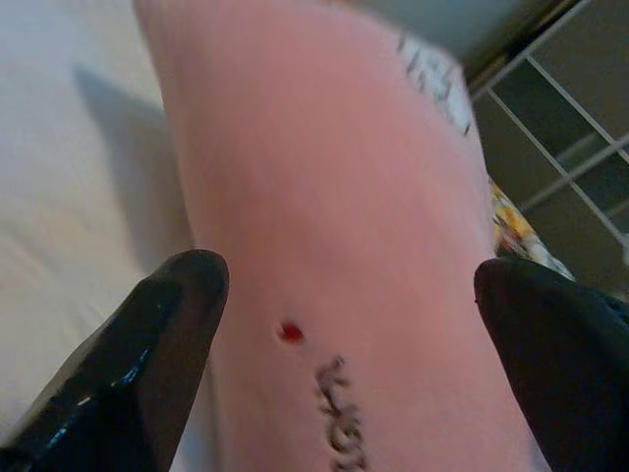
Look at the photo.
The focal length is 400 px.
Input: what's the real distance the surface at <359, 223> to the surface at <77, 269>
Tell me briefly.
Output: Around 0.152 metres, point to point.
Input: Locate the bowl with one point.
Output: I don't see a bowl.
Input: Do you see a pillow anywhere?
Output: yes
